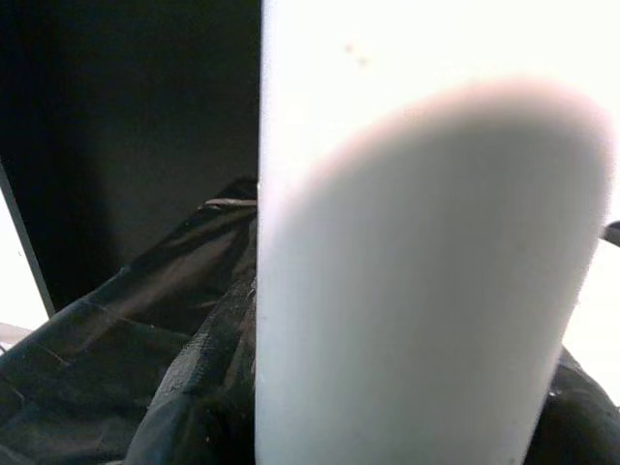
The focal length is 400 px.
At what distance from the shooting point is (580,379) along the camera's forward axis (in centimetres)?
6.3

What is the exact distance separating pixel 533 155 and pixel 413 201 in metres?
0.01

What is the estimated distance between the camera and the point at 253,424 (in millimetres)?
61

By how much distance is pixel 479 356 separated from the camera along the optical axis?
56 mm

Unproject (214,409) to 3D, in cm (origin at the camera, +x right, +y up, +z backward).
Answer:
(-1.4, -2.5, -5.7)

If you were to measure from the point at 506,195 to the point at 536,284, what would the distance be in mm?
15

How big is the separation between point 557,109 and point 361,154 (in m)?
0.02

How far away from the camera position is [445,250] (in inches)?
2.00

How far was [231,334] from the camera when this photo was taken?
66 millimetres

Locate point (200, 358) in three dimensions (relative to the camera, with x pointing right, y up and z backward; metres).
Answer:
(-0.018, -0.020, -0.062)

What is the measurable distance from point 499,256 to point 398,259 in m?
0.01

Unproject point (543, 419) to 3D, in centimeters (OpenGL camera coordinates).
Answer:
(3.6, -2.9, -6.1)

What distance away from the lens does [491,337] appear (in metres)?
0.06

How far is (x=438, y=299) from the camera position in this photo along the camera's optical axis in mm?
53

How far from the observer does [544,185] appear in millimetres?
48

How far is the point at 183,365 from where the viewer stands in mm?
62
